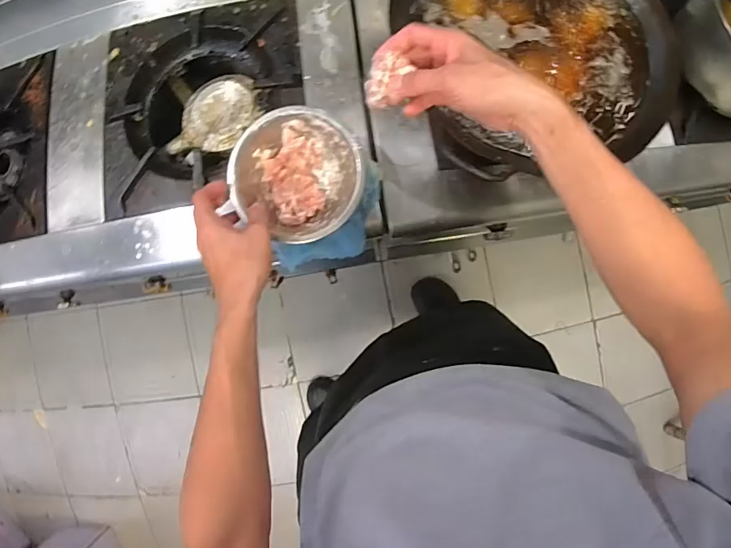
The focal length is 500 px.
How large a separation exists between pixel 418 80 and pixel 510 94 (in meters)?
0.077

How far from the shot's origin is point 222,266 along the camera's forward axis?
0.468 meters

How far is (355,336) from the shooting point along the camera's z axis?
1334mm

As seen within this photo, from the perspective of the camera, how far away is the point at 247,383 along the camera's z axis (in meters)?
0.438

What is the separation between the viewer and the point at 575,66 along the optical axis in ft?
1.858

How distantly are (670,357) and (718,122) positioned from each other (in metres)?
0.562

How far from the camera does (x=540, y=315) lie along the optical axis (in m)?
1.413

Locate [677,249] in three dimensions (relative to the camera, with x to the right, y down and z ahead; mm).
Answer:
(233, -15, 320)

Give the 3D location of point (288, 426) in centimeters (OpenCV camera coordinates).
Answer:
(-23.0, 44.0, 137.6)

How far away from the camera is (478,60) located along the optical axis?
14.33 inches

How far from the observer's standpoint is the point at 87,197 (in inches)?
24.09

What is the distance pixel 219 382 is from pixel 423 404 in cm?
18.0

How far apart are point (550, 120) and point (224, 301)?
32.9cm

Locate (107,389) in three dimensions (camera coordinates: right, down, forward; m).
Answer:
(-0.781, 0.355, 1.315)

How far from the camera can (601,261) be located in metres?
0.367

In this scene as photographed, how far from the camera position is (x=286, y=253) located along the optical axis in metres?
0.602
